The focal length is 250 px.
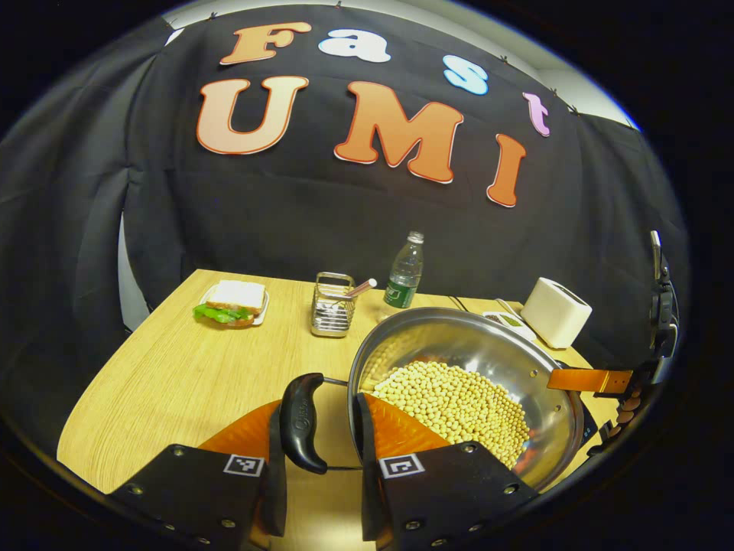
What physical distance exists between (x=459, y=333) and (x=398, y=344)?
3.52 inches

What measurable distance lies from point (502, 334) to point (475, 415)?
0.126 meters

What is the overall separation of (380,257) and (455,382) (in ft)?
1.813

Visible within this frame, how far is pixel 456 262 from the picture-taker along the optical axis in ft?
2.730

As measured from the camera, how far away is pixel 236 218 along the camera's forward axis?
60.4cm

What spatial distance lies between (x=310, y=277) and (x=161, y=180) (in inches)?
23.51

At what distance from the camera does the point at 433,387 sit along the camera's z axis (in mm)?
242

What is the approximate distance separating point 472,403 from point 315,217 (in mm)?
615

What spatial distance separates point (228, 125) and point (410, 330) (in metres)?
0.692

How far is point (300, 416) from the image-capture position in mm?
99

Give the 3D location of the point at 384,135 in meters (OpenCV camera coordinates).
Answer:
(0.070, -0.438, 0.579)

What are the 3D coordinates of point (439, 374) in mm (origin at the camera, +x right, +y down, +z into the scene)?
(92, 132, 264)

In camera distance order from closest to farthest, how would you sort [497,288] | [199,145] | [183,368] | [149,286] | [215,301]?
1. [183,368]
2. [215,301]
3. [199,145]
4. [149,286]
5. [497,288]

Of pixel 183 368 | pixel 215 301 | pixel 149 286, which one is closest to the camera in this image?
pixel 183 368

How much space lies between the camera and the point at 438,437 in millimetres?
86

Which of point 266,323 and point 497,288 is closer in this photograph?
point 266,323

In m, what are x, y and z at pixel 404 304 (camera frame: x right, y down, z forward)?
(0.080, 0.070, 0.512)

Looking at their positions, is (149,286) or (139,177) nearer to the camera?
(139,177)

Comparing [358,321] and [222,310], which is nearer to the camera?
[222,310]

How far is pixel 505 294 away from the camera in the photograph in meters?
0.873

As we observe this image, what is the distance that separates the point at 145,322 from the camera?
1.025 ft

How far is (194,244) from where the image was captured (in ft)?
2.008

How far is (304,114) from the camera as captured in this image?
50.0 cm
